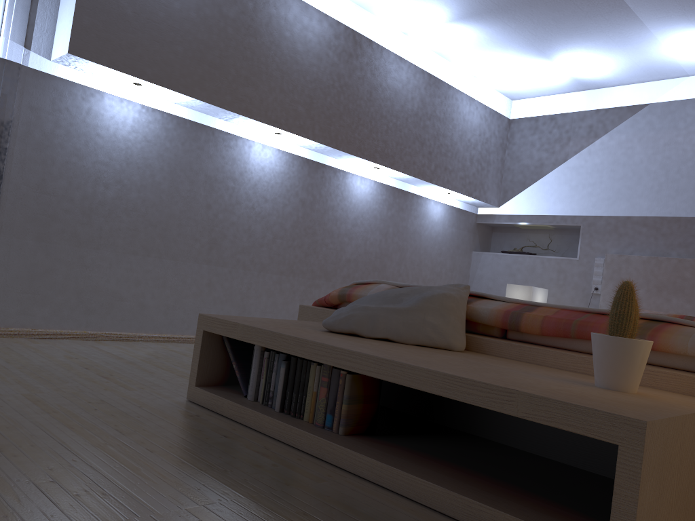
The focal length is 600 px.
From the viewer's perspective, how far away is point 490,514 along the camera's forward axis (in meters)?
1.24

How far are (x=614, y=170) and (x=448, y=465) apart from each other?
13.2 feet

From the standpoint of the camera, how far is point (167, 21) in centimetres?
315

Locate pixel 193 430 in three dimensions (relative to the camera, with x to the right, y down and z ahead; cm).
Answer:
(-44, 49, 173)

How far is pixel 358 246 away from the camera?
460 cm

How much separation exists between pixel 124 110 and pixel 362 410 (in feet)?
7.65

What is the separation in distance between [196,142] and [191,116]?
154 millimetres

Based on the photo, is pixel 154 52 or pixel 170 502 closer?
pixel 170 502

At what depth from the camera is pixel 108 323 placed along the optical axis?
129 inches

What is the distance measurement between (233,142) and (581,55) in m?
2.65

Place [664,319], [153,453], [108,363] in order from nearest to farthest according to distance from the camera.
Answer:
[153,453], [664,319], [108,363]

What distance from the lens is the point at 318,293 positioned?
434 cm

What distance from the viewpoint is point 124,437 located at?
5.15ft

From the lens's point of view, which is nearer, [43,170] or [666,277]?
[43,170]

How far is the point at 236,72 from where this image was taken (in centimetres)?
347

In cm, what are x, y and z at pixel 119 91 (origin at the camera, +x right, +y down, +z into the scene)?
(-122, -90, 322)

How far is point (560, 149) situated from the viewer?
17.0ft

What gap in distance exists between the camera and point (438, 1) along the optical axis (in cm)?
390

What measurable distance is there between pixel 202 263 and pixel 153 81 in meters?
1.09

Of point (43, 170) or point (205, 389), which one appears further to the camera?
point (43, 170)

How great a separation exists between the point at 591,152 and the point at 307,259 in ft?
8.47

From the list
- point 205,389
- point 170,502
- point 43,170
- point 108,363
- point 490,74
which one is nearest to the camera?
point 170,502

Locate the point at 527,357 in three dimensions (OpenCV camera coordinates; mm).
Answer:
(575, 311, 1919)
